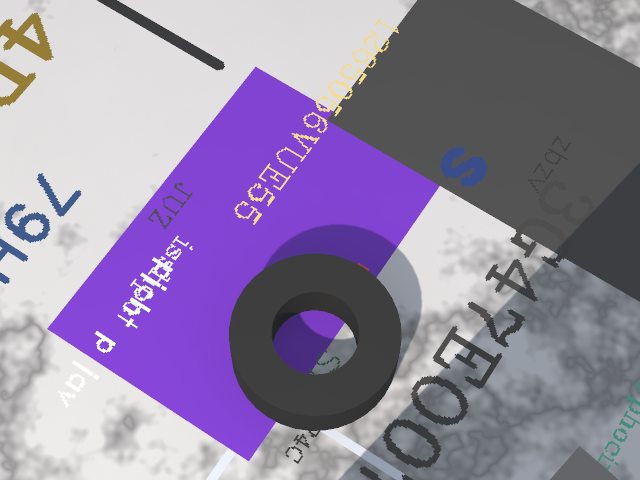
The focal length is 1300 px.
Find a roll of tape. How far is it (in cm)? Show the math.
Location: (335, 297)
Edges: (315, 254), (315, 430)
Span in the image = 430 - 254 = 176 px
True span ≈ 6.5 cm
Depth = focal length · true span / span in the image = 1300 · 6.5 / 176 = 48.0 cm
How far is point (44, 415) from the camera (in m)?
0.480
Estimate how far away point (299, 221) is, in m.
0.514
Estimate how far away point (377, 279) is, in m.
0.484
